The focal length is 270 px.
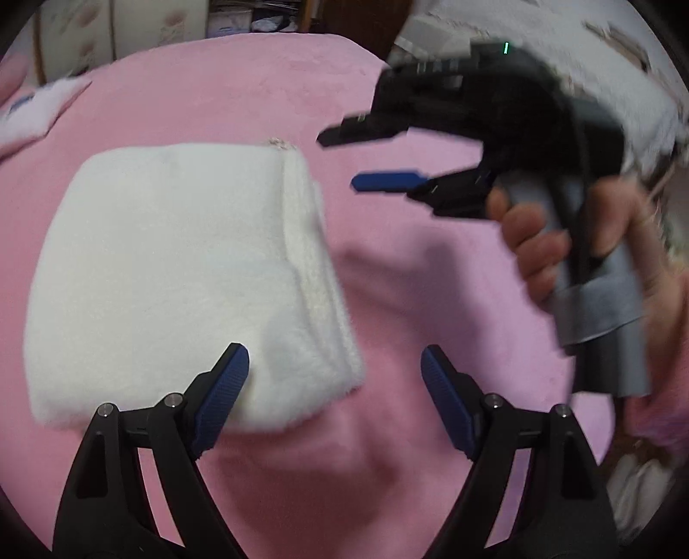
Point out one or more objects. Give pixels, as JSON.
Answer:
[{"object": "pink bed cover", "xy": [409, 301]}, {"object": "white fluffy garment", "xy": [172, 257]}]

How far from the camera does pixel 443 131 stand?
11.5 centimetres

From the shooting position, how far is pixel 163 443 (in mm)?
47

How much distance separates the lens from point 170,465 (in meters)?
0.041

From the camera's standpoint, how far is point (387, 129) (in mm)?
126

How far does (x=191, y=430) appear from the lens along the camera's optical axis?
60 mm

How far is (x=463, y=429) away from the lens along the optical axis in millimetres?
67

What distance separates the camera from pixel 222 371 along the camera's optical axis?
0.297 ft

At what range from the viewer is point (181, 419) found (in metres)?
0.061

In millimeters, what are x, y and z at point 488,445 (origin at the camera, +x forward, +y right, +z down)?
(51, 38, 42)
